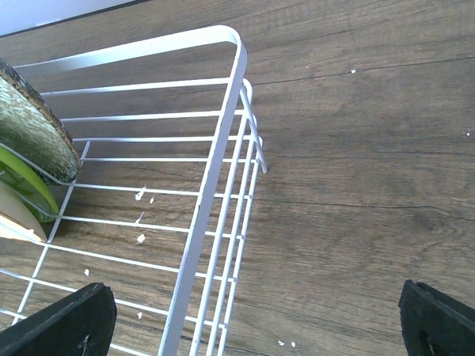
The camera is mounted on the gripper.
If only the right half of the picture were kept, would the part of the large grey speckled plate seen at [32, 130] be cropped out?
yes

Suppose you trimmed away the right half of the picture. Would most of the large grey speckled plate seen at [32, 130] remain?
yes

